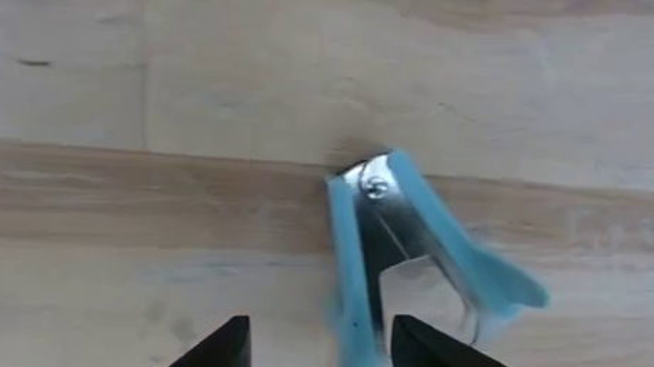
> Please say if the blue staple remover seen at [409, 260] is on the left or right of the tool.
Right
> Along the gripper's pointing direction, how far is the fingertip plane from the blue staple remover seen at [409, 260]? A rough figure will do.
0.01 metres
